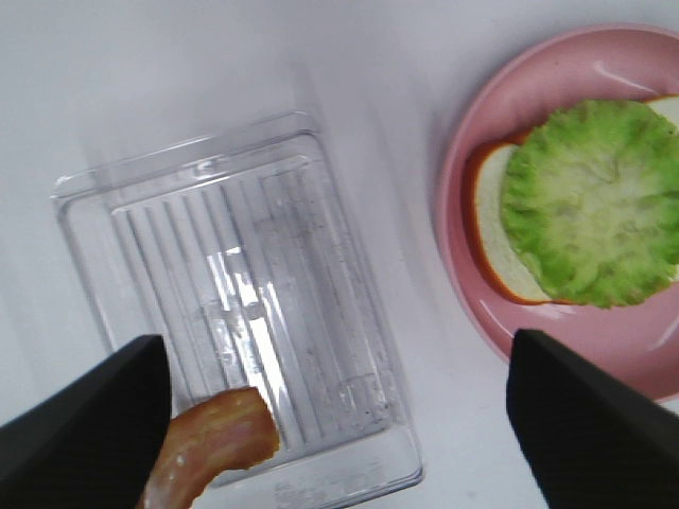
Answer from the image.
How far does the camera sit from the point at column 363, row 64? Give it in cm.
30.6 centimeters.
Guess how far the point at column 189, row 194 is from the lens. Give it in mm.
301 millimeters.
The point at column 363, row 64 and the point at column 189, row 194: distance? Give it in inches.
5.0 inches.
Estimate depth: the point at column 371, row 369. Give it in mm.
315 millimeters.
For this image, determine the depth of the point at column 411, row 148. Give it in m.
0.311 meters.
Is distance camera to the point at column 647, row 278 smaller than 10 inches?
No.
